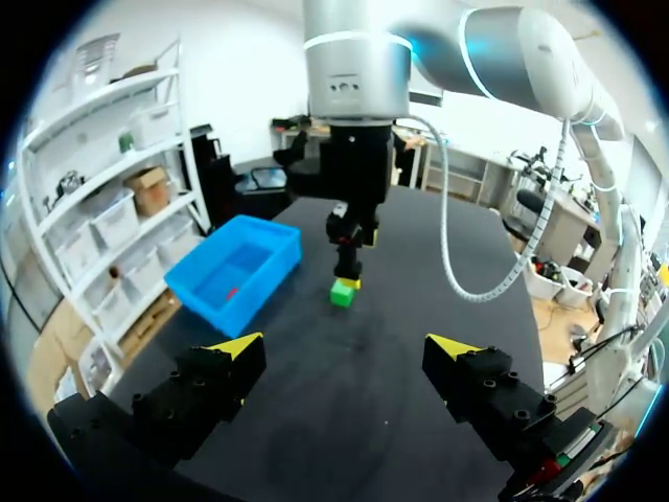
estimated depth of the spot at [518, 245] (centimeters) ... 174.4
the spot at [352, 247]/the spot at [252, 260] farther from lens ... spot at [252, 260]
greater camera distance (the green cube at [342, 294], the spot at [375, 81]) ... green cube at [342, 294]
foreground pick, the spot at [323, 87] vs the spot at [397, 304] ... spot at [323, 87]
the spot at [193, 187] camera distance (centimeters) ... 115.7
Euclidean distance the green cube at [342, 294] to the spot at [252, 260] (centimeters) ... 21.7
